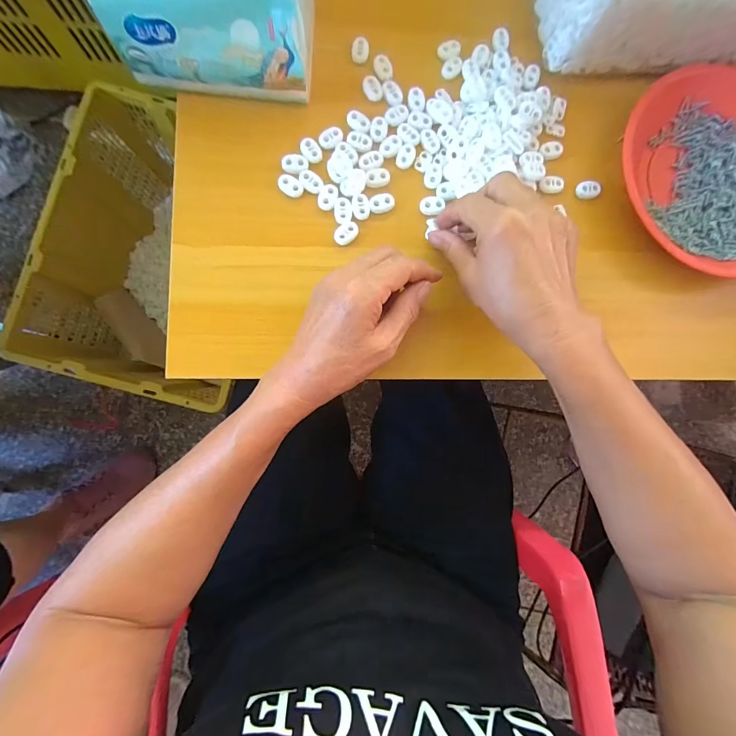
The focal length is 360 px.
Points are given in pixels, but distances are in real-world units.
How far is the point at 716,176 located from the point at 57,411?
3.614 feet

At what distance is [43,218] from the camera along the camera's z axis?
55.5 centimetres

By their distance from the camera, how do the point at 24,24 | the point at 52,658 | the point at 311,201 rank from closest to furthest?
the point at 52,658
the point at 311,201
the point at 24,24

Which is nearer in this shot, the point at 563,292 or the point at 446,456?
the point at 563,292

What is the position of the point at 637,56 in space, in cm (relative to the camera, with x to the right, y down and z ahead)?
(23.8, -27.5, 32.1)

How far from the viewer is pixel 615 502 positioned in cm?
27.0

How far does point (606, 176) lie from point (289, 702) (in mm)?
472

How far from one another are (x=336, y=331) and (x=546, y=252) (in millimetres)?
151

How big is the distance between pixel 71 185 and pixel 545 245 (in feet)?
2.32

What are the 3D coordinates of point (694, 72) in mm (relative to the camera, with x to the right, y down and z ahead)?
(299, -271, 333)

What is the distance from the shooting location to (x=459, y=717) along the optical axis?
20.4cm

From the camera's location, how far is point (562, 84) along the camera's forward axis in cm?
39.0

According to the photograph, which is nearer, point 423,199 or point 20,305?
point 423,199

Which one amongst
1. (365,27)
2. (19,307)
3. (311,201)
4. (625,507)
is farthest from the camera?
(19,307)

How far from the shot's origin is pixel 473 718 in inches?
8.02

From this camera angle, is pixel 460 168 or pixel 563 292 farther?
pixel 460 168

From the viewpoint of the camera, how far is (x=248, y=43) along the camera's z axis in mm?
273

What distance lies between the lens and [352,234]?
31.4 cm

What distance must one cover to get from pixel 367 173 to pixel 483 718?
38.7 cm

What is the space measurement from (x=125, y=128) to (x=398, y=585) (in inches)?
33.01

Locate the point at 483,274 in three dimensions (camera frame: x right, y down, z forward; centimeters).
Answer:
(8.1, -6.6, 25.6)

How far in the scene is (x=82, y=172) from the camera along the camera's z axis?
0.59 metres

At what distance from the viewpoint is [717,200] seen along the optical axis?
0.34 m
